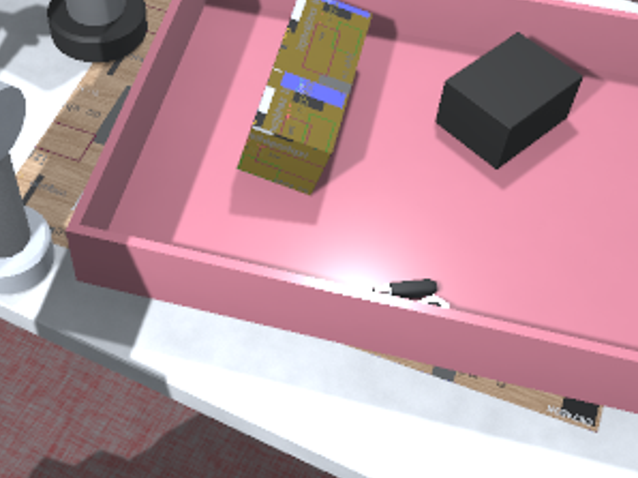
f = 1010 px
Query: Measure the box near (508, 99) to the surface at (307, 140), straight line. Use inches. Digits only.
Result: 7.9
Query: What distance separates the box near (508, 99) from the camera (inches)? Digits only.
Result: 38.3
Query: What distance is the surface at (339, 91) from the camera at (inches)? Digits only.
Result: 37.5
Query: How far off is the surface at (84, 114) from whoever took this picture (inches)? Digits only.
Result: 39.7
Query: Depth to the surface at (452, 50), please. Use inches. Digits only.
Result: 43.0
